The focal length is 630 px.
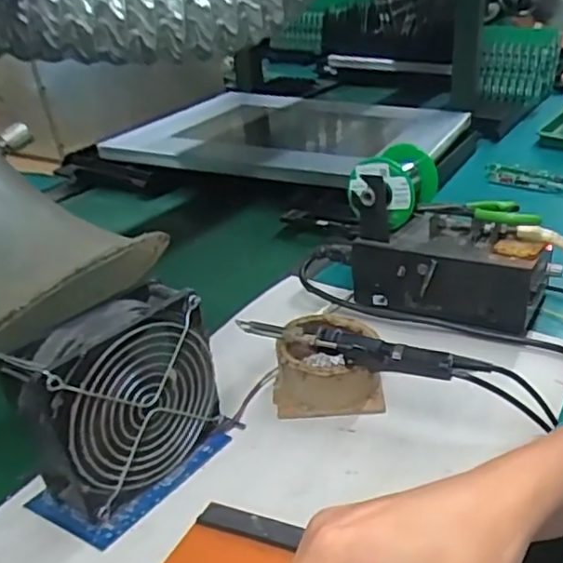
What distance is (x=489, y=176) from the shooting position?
0.94m

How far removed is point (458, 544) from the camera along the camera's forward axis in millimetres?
229

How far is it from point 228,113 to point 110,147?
241 mm

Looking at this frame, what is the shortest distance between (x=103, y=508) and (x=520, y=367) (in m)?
0.35

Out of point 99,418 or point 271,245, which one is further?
point 271,245

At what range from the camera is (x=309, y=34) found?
1756 mm

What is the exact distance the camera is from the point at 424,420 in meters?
0.48

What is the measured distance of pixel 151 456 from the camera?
1.457 feet

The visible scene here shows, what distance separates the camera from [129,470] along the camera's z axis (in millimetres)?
433

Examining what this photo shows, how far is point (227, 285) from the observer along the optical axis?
835 mm

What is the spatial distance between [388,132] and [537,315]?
1.897 ft

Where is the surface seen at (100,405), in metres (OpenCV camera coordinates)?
(-0.105, 0.077, 0.396)

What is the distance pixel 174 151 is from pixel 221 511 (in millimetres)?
657

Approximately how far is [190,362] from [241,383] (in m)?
0.10

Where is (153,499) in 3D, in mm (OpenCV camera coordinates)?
(-86, 151, 438)

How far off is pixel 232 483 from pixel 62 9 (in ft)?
1.13

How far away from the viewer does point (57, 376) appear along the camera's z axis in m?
0.37

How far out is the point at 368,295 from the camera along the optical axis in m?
0.63

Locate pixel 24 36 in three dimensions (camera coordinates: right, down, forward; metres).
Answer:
(-0.167, -0.161, 0.511)
